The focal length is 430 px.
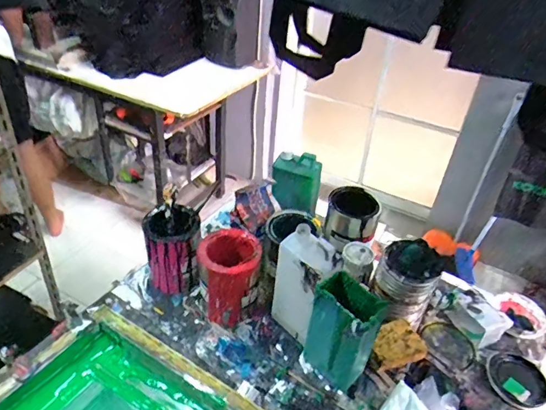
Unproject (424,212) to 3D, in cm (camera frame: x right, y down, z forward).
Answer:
(86.2, 4.5, 249.6)

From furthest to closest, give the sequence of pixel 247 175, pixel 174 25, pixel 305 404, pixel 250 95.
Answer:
pixel 247 175
pixel 250 95
pixel 174 25
pixel 305 404

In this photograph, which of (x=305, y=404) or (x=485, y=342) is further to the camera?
(x=485, y=342)

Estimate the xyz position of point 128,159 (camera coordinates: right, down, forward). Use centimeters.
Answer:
(-76.1, -23.9, 227.9)

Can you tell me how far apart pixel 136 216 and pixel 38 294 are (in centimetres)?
65.0

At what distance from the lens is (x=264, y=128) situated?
2415 mm

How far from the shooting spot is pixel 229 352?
0.775 m

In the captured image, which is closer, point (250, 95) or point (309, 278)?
point (309, 278)

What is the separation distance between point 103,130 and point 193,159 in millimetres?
465

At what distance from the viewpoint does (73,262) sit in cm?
223.2

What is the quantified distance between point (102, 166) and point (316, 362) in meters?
1.837

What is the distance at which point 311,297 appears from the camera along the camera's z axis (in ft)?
2.326

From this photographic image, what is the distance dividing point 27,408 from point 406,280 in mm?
652

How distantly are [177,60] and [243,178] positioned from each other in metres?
0.786

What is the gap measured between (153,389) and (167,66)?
1.769 m

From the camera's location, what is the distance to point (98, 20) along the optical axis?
199.8 centimetres

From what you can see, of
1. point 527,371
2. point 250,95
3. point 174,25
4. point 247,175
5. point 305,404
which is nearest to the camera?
point 305,404

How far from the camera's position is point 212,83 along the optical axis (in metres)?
2.152

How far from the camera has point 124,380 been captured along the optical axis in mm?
710

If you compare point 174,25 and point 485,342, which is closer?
point 485,342

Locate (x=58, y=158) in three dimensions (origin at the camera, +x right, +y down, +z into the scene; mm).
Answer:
(-1159, -250, 2320)

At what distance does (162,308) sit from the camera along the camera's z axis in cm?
84.9

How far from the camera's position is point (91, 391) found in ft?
2.280
